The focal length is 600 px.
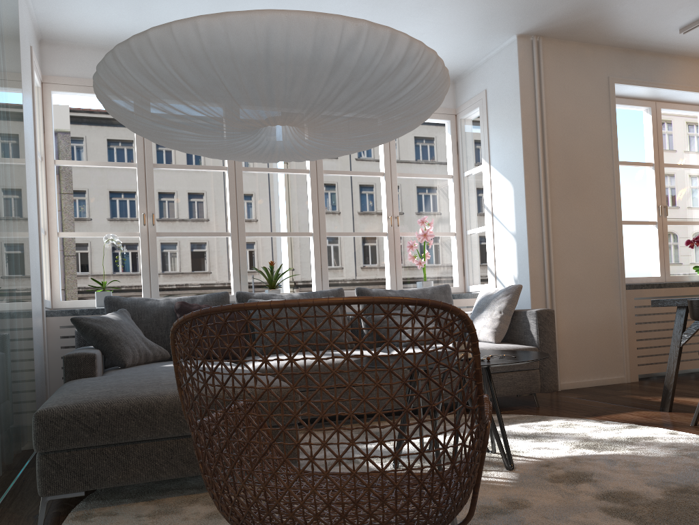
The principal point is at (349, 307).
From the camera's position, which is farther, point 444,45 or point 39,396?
point 444,45

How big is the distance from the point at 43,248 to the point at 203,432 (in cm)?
1408

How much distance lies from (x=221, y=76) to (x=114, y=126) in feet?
203

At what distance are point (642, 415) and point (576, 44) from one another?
3081mm

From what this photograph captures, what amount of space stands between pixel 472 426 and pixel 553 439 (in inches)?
76.6

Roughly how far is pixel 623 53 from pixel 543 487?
14.1 ft

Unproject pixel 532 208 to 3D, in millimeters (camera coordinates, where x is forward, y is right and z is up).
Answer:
(4720, 1428, 779)

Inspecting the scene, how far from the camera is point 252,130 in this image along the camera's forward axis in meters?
2.50

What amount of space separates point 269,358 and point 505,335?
174 cm

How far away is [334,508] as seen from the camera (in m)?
1.20

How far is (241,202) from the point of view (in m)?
4.88

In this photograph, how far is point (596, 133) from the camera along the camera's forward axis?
4.96m

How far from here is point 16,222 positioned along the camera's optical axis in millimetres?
3093

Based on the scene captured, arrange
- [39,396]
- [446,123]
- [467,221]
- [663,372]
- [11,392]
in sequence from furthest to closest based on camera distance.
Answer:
[446,123], [467,221], [663,372], [39,396], [11,392]

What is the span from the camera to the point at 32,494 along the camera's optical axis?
2.51 m

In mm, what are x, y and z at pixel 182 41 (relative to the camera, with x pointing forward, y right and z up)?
(1932, -534, 852)

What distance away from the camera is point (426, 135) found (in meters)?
54.4

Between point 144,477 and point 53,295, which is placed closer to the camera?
point 144,477

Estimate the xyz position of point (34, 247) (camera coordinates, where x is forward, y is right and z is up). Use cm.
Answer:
(370, -193, 37)

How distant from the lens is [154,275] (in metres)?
4.63

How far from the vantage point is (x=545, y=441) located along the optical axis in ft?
9.73

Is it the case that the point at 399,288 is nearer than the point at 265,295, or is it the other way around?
the point at 265,295

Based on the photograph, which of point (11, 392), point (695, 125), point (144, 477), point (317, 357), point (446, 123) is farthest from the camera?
point (695, 125)
